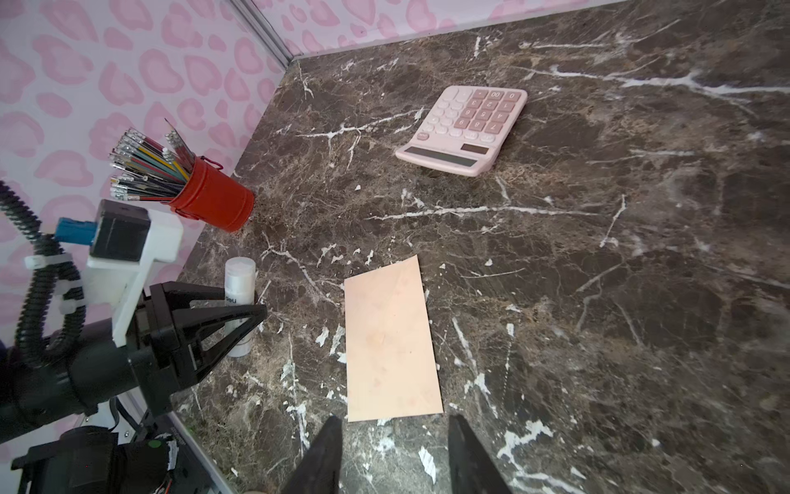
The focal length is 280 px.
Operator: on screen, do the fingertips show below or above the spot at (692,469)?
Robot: Above
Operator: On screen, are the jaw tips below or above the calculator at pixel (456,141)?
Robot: Below
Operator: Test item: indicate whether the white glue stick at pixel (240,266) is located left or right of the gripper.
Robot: Left
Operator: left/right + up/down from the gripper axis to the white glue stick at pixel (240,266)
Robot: Left by 0.143 m, down by 0.047 m
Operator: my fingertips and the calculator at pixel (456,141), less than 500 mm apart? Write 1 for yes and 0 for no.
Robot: 1
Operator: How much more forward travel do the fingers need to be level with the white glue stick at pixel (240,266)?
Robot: 0.168 m
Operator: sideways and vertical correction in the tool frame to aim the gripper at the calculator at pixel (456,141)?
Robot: Right by 0.085 m, up by 0.042 m
